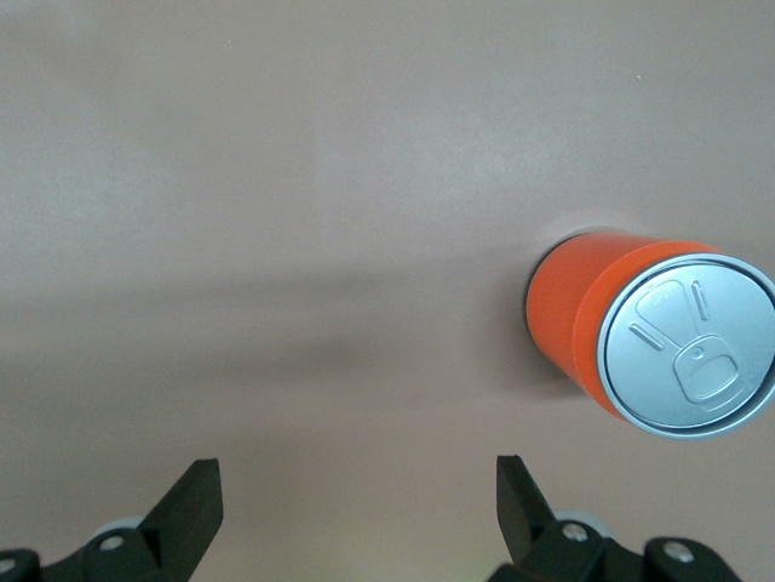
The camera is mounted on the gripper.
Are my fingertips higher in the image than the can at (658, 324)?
No.
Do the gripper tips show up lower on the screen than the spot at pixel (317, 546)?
No.
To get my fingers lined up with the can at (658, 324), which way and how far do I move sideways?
Right: 9.4 inches.
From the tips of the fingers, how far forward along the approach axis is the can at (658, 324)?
9.0 inches.
